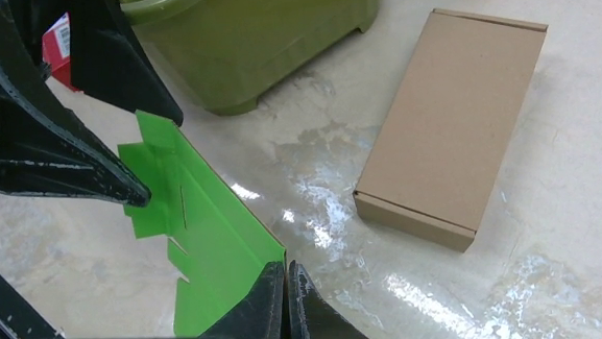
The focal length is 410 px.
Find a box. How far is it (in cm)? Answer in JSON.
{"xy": [431, 169], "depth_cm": 30.1}
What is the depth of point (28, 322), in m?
0.41
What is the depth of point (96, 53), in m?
0.25
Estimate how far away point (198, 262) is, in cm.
25.0
